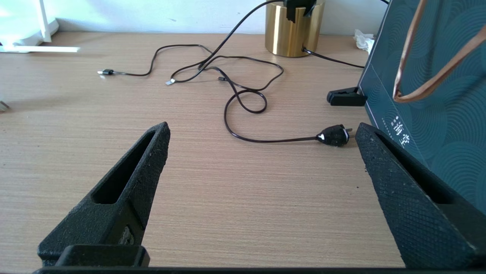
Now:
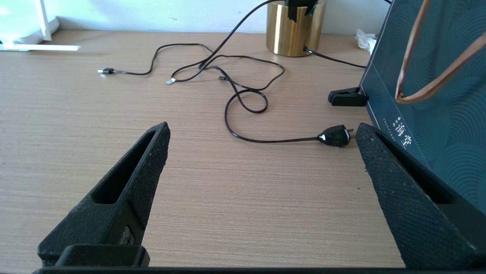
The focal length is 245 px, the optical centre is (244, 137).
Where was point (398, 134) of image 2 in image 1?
[396, 133]
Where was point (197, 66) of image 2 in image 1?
[196, 67]
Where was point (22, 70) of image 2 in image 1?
[22, 72]
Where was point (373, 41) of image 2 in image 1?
[371, 41]
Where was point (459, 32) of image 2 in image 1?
[456, 32]
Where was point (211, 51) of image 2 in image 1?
[210, 52]
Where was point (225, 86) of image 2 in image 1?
[224, 86]
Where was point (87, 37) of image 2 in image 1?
[87, 38]
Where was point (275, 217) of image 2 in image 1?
[275, 216]
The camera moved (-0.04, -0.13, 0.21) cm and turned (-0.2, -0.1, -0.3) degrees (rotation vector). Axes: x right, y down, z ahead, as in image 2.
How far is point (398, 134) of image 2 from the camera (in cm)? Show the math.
Same point in image 1: (396, 133)
Lens distortion: small
Corrected for the turn = (396, 133) rotated by (0.2, 0.1, 0.3) degrees = (397, 133)
Parallax in x = 397 - 398 = -1 px, too small to triangulate
Estimated depth ≈ 32.6 cm
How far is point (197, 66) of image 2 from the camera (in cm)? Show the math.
Same point in image 1: (196, 67)
Lens distortion: small
Corrected for the turn = (196, 67) rotated by (0.2, 0.1, 0.3) degrees = (197, 66)
Parallax in x = 197 - 197 = 0 px, too small to triangulate
Estimated depth ≈ 50.9 cm
